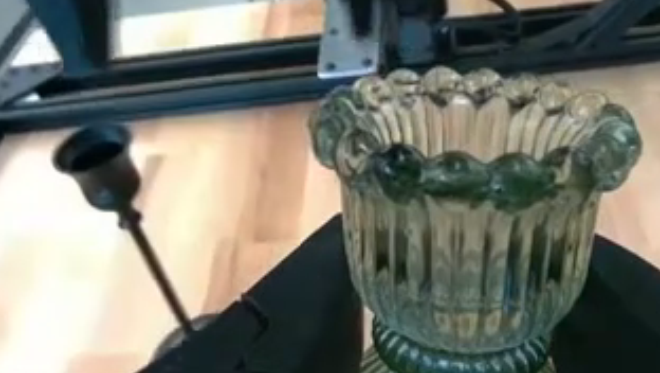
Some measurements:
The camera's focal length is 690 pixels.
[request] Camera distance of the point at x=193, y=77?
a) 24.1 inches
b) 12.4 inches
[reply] a) 24.1 inches
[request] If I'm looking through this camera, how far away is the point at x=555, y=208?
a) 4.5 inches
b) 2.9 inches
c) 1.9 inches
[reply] b) 2.9 inches
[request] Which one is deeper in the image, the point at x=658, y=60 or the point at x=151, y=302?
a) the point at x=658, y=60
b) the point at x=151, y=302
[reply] a) the point at x=658, y=60
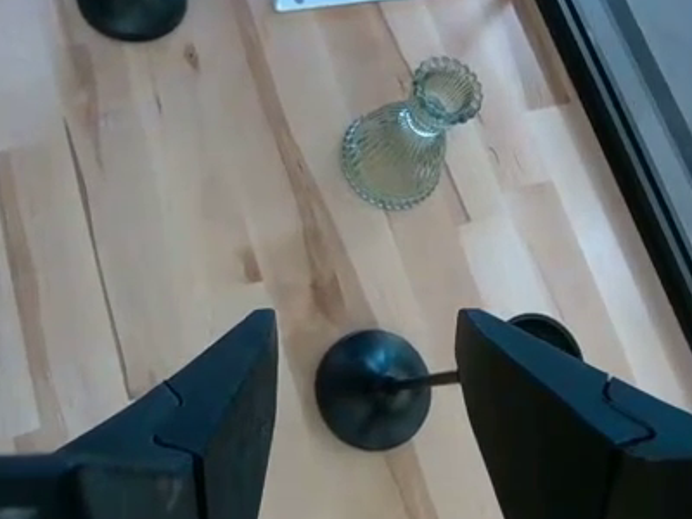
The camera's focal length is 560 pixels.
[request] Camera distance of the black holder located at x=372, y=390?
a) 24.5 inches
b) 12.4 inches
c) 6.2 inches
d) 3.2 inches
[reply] b) 12.4 inches
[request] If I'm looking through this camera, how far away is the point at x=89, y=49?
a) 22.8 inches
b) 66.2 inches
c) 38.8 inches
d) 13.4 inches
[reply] d) 13.4 inches
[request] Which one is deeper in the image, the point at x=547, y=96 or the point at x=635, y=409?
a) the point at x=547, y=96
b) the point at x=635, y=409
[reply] a) the point at x=547, y=96
